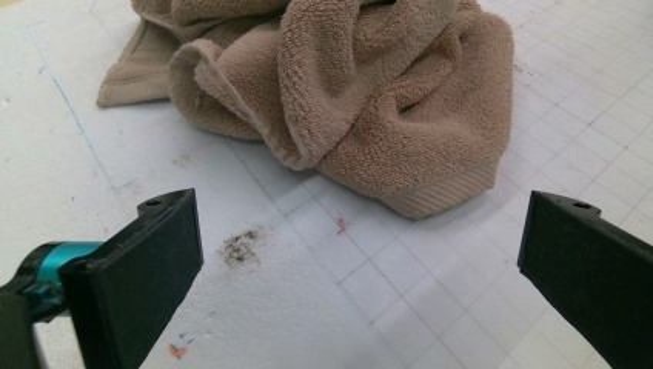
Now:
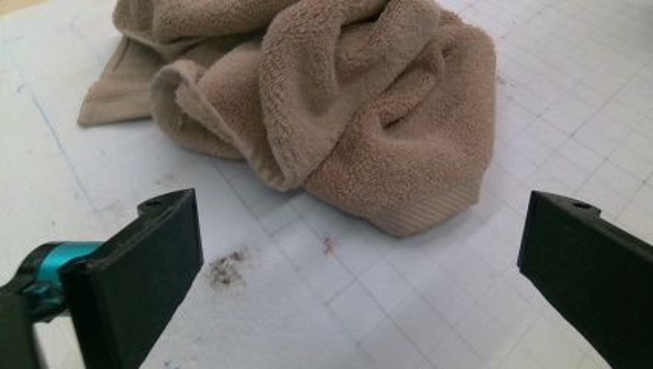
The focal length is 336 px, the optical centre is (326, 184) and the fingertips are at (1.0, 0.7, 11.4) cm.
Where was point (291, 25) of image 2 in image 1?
[311, 3]
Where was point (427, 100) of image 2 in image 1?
[443, 86]
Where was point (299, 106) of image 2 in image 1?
[316, 85]
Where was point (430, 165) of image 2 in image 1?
[446, 147]
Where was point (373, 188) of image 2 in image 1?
[388, 169]
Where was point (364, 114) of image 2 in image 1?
[380, 96]
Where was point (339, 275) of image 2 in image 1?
[352, 256]
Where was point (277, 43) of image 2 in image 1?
[297, 21]
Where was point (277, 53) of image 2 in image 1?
[297, 30]
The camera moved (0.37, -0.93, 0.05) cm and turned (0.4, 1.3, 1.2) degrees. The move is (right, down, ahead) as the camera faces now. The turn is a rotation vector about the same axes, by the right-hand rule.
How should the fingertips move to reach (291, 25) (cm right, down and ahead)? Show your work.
In image 1: (311, 3)
Lens distortion: small
Corrected for the turn = (311, 3) rotated by (-0.4, -1.3, -1.2) degrees = (300, 6)
Disparity in y = 6 - 25 = -19 px
Pixels from centre = 6 - 184 = -178 px
Depth = (focal length · move down - pixels from centre · move ahead) / disparity = (336 · (-0.93) - (-178) · 0.05) / (-19) = (-312.48 - (-8.9)) / (-19) = -303.58 / (-19) = 16.0 cm
Right of the camera = (x - centre x) · depth / focal length = (291 - 326) · 16.0 / 336 = -1.7 cm
Down from the camera = (y - centre y) · depth / focal length = (25 - 184) · 16.0 / 336 = -7.6 cm
Offset = (right, down, depth) - fingertips = (-1.7, -7.6, 16.0) - (1.0, 0.7, 11.4) = (-2.7, -8.3, 4.6) cm
Would closing now pinch that exact spot? no
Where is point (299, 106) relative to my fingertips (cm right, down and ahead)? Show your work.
In image 1: (316, 85)
Lens distortion: small
Corrected for the turn = (316, 85) rotated by (-0.4, -1.3, -1.2) degrees = (306, 88)
Disparity in y = 88 - 106 = -18 px
Pixels from centre = 88 - 184 = -96 px
Depth = (focal length · move down - pixels from centre · move ahead) / disparity = (336 · (-0.93) - (-96) · 0.05) / (-18) = (-312.48 - (-4.8)) / (-18) = -307.68 / (-18) = 17.1 cm
Right of the camera = (x - centre x) · depth / focal length = (299 - 326) · 17.1 / 336 = -1.4 cm
Down from the camera = (y - centre y) · depth / focal length = (106 - 184) · 17.1 / 336 = -4.0 cm
Offset = (right, down, depth) - fingertips = (-1.4, -4.0, 17.1) - (1.0, 0.7, 11.4) = (-2.4, -4.7, 5.7) cm
Would closing now pinch that exact spot? no
